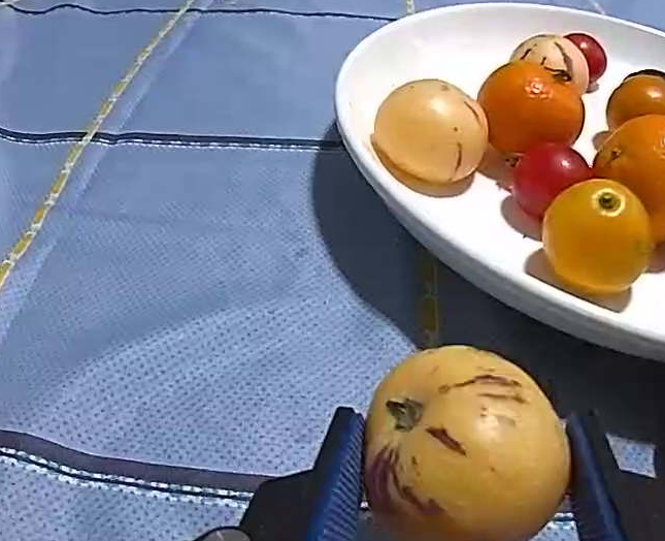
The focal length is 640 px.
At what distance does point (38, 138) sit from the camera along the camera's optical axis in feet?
0.940

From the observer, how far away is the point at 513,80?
0.235 metres

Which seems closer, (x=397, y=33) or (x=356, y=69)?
(x=356, y=69)

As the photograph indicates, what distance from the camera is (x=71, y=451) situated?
0.548ft

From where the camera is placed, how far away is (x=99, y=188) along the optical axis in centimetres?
25.7

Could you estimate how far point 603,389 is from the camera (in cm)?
18.2

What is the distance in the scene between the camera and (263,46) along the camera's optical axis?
36.0 cm

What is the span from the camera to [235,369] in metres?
0.190

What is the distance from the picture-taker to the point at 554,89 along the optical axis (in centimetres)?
23.1

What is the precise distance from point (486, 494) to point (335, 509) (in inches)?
0.96

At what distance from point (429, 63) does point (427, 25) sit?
23 millimetres

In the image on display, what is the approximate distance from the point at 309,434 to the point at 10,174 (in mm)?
191

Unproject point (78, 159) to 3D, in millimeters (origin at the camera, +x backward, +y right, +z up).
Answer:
(-274, -119, 50)

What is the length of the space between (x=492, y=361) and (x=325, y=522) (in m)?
0.046

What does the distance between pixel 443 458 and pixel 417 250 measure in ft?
0.454

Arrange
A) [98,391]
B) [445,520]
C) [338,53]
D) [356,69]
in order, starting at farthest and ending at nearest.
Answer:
[338,53]
[356,69]
[98,391]
[445,520]

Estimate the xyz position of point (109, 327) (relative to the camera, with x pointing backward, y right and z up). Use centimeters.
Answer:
(-20.1, -7.5, -1.8)

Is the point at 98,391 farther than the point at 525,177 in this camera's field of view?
No

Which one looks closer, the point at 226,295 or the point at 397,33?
the point at 226,295

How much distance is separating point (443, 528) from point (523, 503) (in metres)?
0.014

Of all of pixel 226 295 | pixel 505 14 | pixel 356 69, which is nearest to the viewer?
pixel 226 295

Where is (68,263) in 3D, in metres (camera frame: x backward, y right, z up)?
(-0.224, -0.100, 0.002)

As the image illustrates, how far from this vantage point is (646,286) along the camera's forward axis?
205 mm
